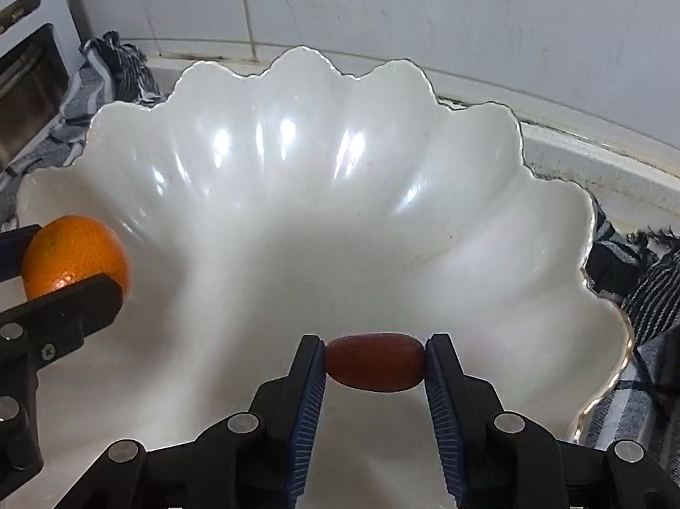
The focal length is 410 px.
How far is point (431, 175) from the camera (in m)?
0.22
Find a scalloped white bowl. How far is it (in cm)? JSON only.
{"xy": [285, 203], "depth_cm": 23.1}
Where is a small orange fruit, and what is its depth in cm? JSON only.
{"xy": [75, 248], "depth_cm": 11.3}
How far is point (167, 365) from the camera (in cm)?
17.2
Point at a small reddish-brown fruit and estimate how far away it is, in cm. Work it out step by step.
Pixel: (366, 361)
Edges: (375, 333), (375, 391)
Span in pixels = 391 - 333 = 58 px
Real span ≈ 1.7 cm
Depth = focal length * real span / span in pixels = 410 * 1.7 / 58 = 12.0 cm
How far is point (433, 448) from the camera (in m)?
0.15
